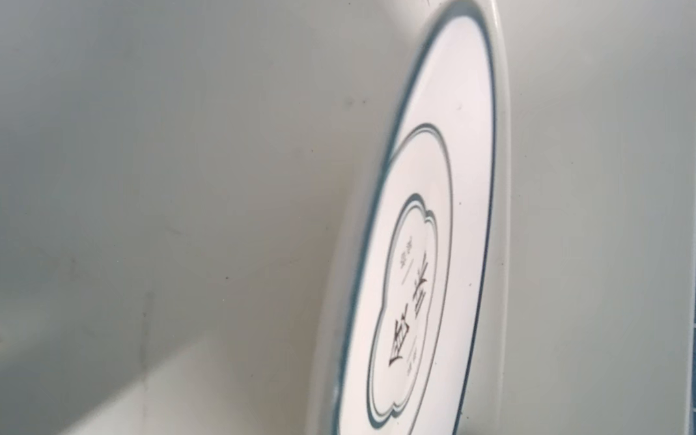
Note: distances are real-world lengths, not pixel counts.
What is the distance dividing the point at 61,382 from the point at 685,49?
0.804ft

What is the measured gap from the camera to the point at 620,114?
8.18 inches

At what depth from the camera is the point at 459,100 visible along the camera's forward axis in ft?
0.658

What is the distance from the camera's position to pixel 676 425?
191 mm

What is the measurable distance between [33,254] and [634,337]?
229 millimetres

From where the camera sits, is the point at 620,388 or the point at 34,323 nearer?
the point at 34,323

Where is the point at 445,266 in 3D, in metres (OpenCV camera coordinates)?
(0.042, 0.021, 0.198)

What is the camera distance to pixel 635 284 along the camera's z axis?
0.670 ft

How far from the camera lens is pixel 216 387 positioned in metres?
0.117

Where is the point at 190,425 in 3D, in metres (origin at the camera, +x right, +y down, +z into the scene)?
(-0.042, 0.052, 0.111)

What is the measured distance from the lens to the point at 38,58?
8.6 centimetres

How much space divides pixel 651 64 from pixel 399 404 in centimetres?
17.0

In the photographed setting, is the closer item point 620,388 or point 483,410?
point 620,388

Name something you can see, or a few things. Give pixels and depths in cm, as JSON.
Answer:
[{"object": "quatrefoil emblem", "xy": [424, 224], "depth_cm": 17.9}]

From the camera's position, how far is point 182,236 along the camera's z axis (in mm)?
109

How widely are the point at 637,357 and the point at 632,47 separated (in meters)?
0.125

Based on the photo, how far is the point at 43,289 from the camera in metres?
0.087

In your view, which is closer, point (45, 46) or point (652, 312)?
point (45, 46)
